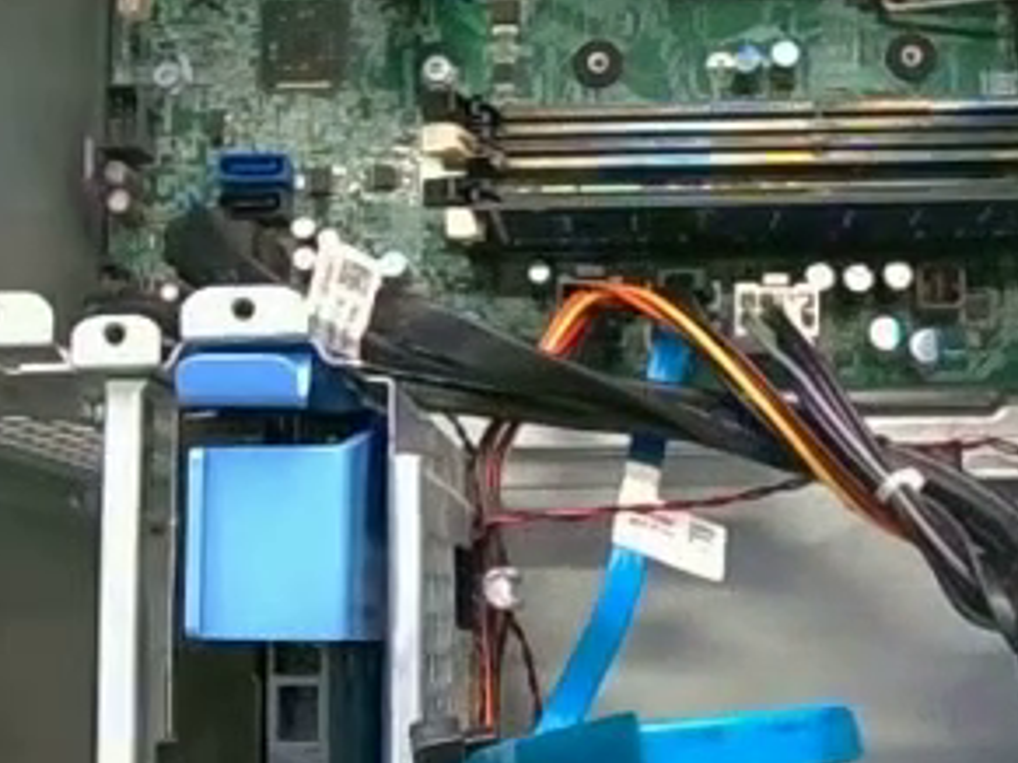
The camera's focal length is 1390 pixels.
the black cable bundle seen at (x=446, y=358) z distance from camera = 10.3 in
